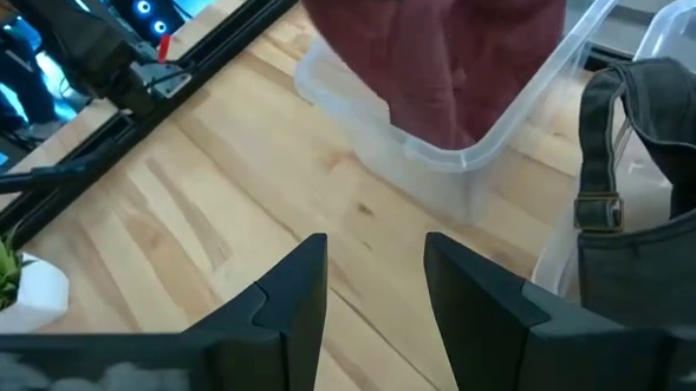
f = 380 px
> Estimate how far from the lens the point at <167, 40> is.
around 65.5 cm
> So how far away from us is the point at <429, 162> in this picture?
around 24.9 cm
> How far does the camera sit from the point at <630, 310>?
around 18.6 cm
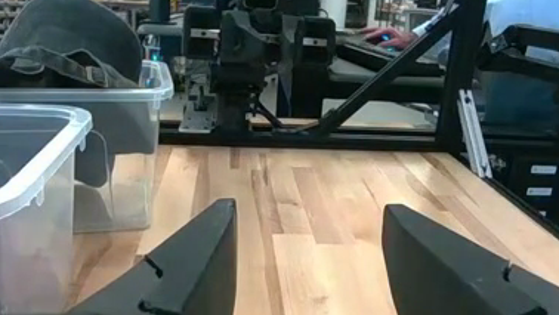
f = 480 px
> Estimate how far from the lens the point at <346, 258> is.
around 53.9 cm
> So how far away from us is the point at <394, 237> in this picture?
around 10.1 cm
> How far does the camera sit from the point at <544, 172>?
around 93.7 cm
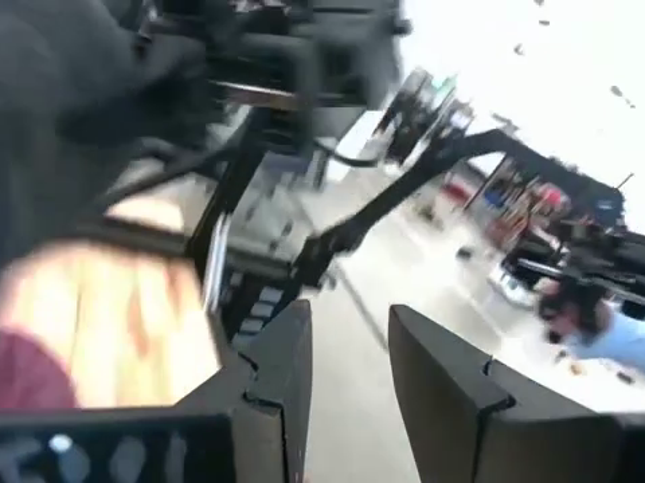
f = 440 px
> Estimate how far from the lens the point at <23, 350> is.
around 38.5 cm
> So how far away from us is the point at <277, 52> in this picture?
around 24.2 cm
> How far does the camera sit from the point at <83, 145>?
around 22.9 cm
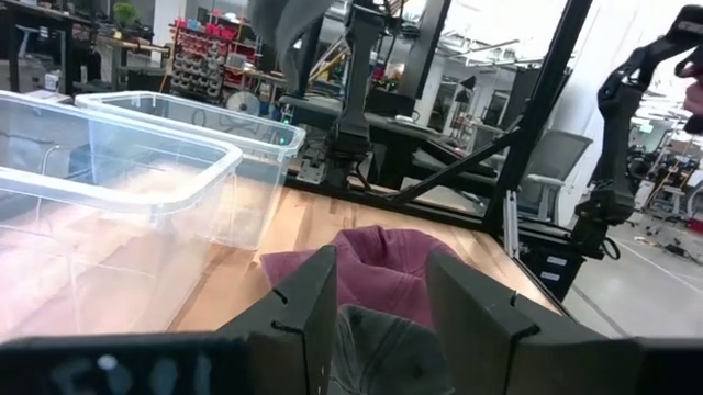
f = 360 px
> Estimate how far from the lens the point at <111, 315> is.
around 25.7 cm
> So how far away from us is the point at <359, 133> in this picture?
around 74.6 cm
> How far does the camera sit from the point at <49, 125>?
around 40.3 cm
